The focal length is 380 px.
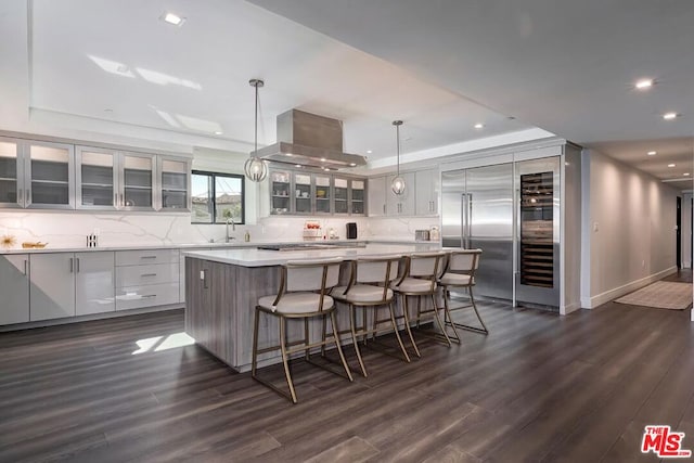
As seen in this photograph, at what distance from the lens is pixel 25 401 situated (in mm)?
2496

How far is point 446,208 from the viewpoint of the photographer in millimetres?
6367

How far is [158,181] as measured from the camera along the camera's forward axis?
218 inches

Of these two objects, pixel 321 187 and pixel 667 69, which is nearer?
pixel 667 69

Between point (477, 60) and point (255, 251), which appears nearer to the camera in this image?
point (477, 60)

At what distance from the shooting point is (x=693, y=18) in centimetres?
206

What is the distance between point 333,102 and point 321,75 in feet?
2.23

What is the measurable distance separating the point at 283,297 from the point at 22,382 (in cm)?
205

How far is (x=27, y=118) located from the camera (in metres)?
4.26

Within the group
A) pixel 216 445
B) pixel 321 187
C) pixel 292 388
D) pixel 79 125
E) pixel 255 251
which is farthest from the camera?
pixel 321 187

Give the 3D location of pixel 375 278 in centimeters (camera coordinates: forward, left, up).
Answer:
(317, -24, -39)

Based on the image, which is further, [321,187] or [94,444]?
[321,187]

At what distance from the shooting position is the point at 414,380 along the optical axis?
111 inches

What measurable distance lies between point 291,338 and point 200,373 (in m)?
0.75

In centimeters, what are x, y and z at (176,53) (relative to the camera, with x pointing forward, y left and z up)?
(295, 134, 139)

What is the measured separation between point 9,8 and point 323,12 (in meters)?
1.93

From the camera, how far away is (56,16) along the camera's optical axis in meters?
2.45

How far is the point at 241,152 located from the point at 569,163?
16.1 feet

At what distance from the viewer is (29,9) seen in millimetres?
2328

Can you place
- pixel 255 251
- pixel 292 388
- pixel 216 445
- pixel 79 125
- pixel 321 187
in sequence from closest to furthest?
1. pixel 216 445
2. pixel 292 388
3. pixel 255 251
4. pixel 79 125
5. pixel 321 187

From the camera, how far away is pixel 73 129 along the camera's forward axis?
473 centimetres

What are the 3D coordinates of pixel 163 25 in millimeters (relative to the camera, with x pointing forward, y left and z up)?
(2541, 1241, 1391)

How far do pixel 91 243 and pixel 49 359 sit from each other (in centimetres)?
222
